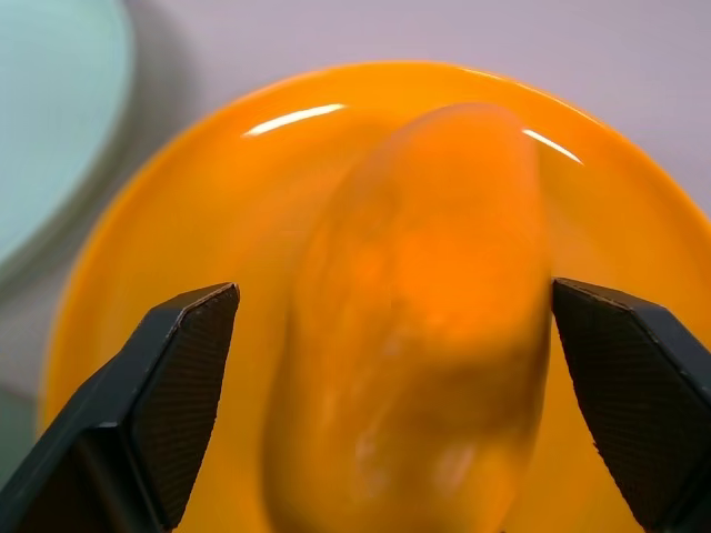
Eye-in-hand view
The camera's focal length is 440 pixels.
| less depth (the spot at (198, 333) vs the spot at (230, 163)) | the spot at (198, 333) |
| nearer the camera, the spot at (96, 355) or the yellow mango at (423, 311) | the yellow mango at (423, 311) |
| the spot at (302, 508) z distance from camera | 82 millimeters |
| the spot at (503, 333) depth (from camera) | 79 millimeters |
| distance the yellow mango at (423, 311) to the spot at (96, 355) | 93 millimeters |
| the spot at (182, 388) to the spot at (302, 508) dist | 33 millimeters |
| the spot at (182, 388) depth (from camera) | 70 millimeters |
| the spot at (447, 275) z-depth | 81 millimeters |
